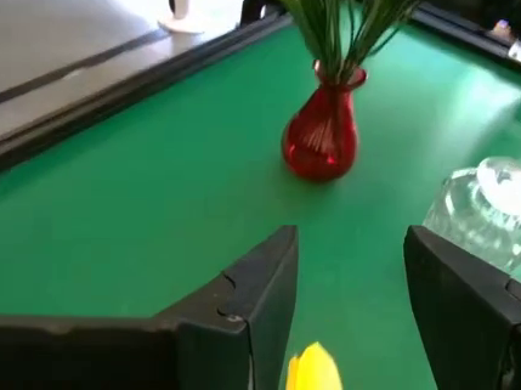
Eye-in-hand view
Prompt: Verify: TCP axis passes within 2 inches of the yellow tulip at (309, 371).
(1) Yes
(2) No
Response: (2) No

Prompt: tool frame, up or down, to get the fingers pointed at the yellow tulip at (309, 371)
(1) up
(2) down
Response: (2) down

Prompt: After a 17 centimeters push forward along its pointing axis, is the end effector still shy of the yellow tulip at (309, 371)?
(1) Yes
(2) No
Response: (2) No

